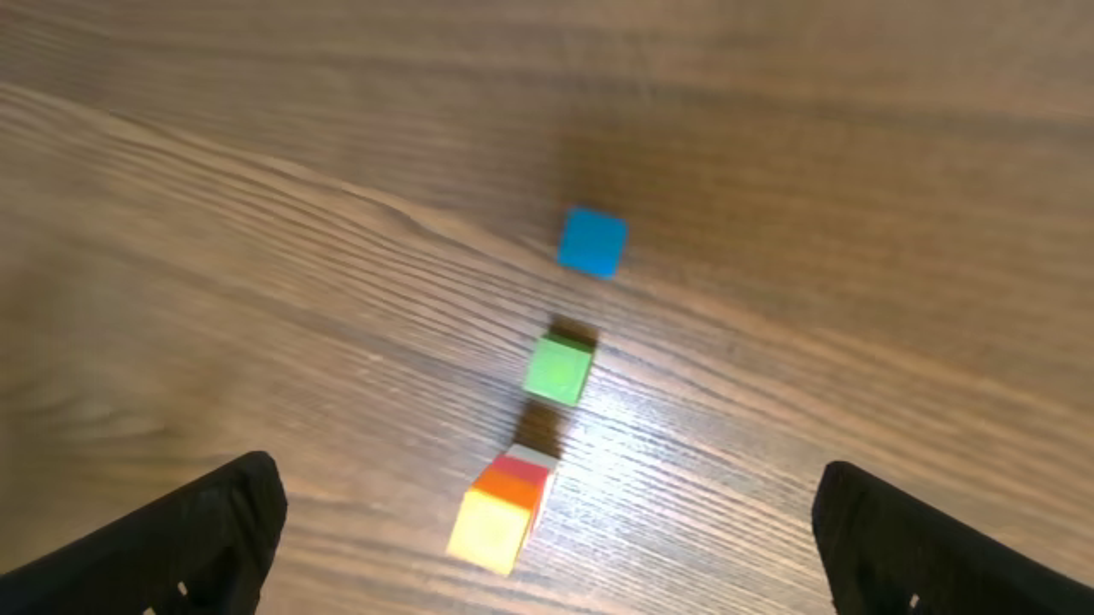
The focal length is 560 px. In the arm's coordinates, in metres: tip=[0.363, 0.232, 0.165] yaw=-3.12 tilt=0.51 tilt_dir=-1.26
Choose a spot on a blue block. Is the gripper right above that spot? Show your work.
Blue block: at (594, 236)
Where the gripper would land: (606, 371)
Error right in the picture ≈ -0.005 m
Error up in the picture ≈ 0.064 m
Picture right, in the arm's axes = (cos(yaw), sin(yaw)) = (cos(-3.12), sin(-3.12)) = (-1.000, -0.022)
Picture up, in the arm's axes = (-sin(yaw), cos(yaw)) = (0.022, -1.000)
Move = error right × picture right + error up × picture up = -0.005 × (-1.000, -0.022) + 0.064 × (0.022, -1.000) = (0.006, -0.064) m
Goal = tip + move = (0.363, 0.232) + (0.006, -0.064) = (0.369, 0.168) m
Length of the move = √(0.006² + (-0.064)²) = 0.064 m
Lined up (within 0.02 m)? 0.064 ≥ 0.02, so no
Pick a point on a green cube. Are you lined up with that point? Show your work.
Green cube: at (559, 366)
Where the gripper would land: (606, 371)
Error right in the picture ≈ -0.019 m
Error up in the picture ≈ 0.004 m
Picture right, in the arm's axes = (cos(yaw), sin(yaw)) = (cos(-3.12), sin(-3.12)) = (-1.000, -0.022)
Picture up, in the arm's axes = (-sin(yaw), cos(yaw)) = (0.022, -1.000)
Move = error right × picture right + error up × picture up = -0.019 × (-1.000, -0.022) + 0.004 × (0.022, -1.000) = (0.019, -0.004) m
Goal = tip + move = (0.363, 0.232) + (0.019, -0.004) = (0.382, 0.228) m
Length of the move = √(0.019² + (-0.004)²) = 0.019 m
Lined up (within 0.02 m)? 0.019 < 0.02, so yes
